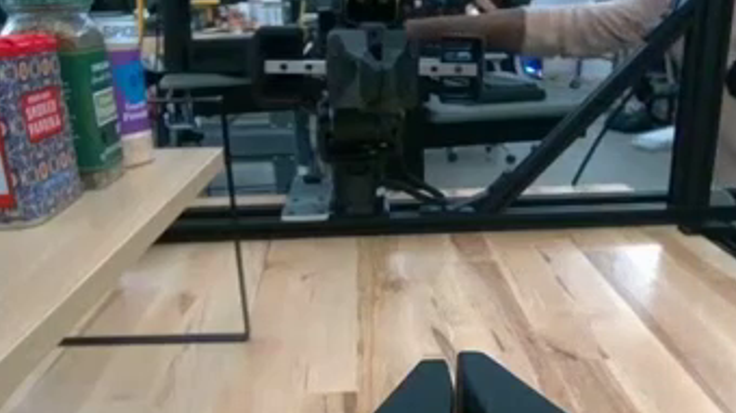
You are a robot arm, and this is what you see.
3D distance between the spot at pixel (224, 208) and the spot at pixel (724, 366) (cm) = 58
the spot at pixel (620, 368) distance from the spot at pixel (702, 61) (cm) = 39
measured depth of the spot at pixel (702, 61) (cm) = 72
shallower of the spot at pixel (650, 277) and the spot at pixel (724, 366) = spot at pixel (724, 366)
true distance the spot at pixel (650, 277) to the spot at pixel (650, 321) (cm) = 10
more distant of the spot at pixel (650, 321) / the spot at pixel (620, 368) = spot at pixel (650, 321)
